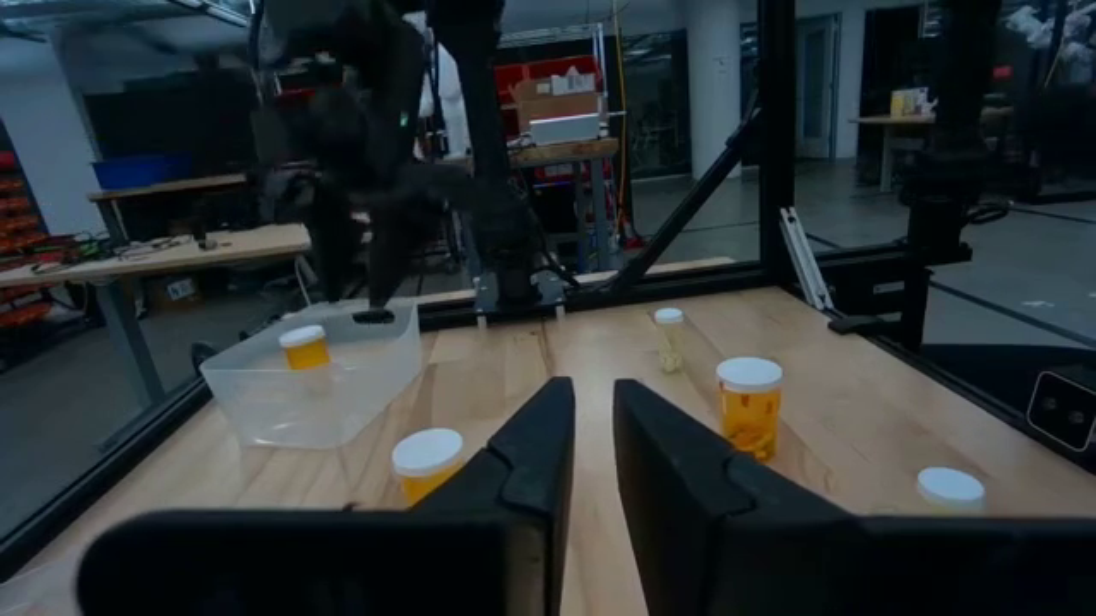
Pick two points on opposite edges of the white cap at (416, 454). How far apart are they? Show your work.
True span ≈ 4.3 cm
Endpoints: (392, 461), (460, 444)
Span in the image = √((460 − 392)² + (461 − 444)²) = 70 px
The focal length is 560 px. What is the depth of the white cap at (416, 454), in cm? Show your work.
Distance from the camera = focal length × true span / span in the image = 560 × 4.3 / 70 = 34.4 cm
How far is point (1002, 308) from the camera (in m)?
2.681
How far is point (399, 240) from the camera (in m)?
0.410
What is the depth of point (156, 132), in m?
4.457
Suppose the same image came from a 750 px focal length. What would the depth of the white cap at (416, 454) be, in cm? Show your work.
Distance from the camera = focal length × true span / span in the image = 750 × 4.3 / 70 = 46.1 cm
